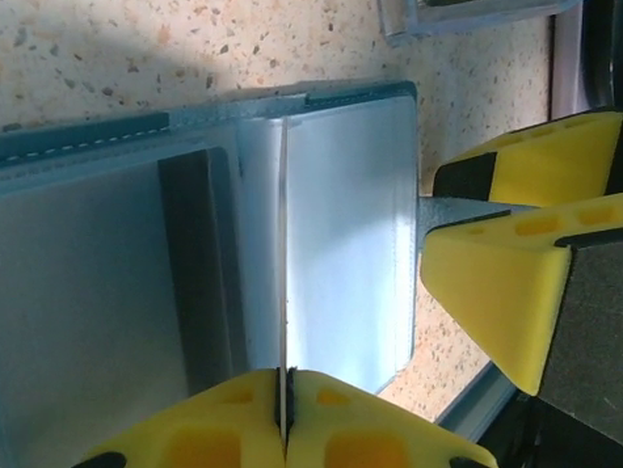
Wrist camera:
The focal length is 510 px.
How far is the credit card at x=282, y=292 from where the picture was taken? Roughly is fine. 0.12 m
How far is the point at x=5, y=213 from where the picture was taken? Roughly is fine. 0.07 m
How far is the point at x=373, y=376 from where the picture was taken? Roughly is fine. 0.17 m
